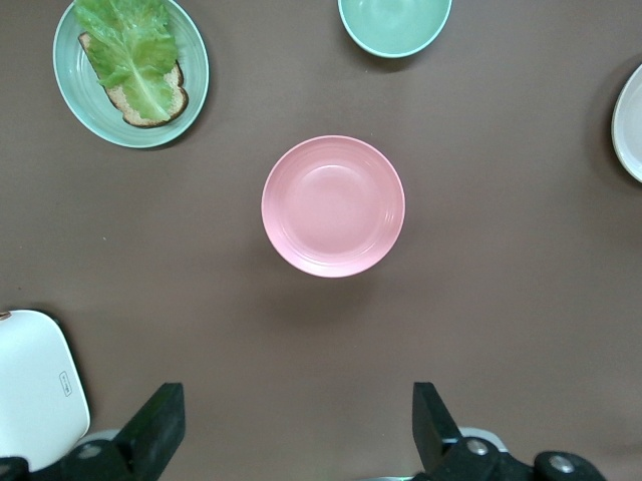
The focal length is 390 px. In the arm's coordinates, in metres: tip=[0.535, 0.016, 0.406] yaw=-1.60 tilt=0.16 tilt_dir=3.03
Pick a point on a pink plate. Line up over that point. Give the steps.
Pink plate: at (333, 205)
Where the gripper would land: (320, 217)
Error right in the image ≈ 0.018 m
Error up in the image ≈ 0.018 m
Image right, in the arm's axes = (cos(yaw), sin(yaw)) = (cos(-1.60), sin(-1.60)) = (-0.029, -1.000)
Image up, in the arm's axes = (-sin(yaw), cos(yaw)) = (1.000, -0.029)
Move = error right * image right + error up * image up = 0.018 * (-0.029, -1.000) + 0.018 * (1.000, -0.029) = (0.017, -0.019) m
Target = tip + move = (0.535, 0.016) + (0.017, -0.019) = (0.552, -0.003) m
Length of the move = sqrt(0.017^2 + (-0.019)^2) = 0.025 m
Lined up before moving (within 0.02 m)? 0.025 >= 0.02, so no
